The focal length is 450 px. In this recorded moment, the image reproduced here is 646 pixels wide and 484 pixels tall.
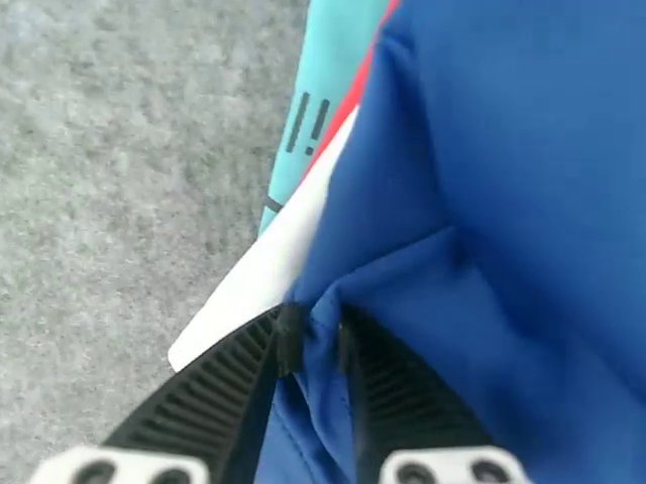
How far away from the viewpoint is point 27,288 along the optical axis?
176 mm

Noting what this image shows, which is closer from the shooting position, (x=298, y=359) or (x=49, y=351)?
(x=298, y=359)

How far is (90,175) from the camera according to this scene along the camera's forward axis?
0.544 feet

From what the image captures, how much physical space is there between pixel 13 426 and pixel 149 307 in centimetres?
8.3

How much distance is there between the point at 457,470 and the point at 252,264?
0.07m

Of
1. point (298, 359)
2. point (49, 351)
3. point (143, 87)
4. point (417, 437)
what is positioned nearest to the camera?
point (417, 437)

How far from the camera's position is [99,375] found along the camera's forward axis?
7.41 inches

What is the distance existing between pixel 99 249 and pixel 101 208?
0.053ft

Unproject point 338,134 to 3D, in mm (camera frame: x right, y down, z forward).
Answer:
(1, -29, 122)

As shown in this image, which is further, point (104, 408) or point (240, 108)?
point (104, 408)

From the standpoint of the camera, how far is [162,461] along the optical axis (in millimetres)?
73

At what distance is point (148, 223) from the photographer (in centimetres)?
17.2

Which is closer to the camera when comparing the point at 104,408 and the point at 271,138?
the point at 271,138

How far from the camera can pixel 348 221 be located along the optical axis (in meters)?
0.12

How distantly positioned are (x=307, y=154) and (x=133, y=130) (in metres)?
0.07

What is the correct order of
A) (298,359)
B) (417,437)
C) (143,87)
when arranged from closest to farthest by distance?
(417,437) < (298,359) < (143,87)

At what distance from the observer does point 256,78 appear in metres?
0.16

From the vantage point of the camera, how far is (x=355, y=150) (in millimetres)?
120

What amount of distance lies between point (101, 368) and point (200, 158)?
0.10 m

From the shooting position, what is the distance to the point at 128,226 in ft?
0.56

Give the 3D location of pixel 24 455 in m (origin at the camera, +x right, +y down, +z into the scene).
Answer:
(-0.134, 0.093, 0.197)

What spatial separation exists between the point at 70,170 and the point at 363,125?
0.11m

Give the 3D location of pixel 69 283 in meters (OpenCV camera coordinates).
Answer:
(-0.102, 0.016, 0.177)
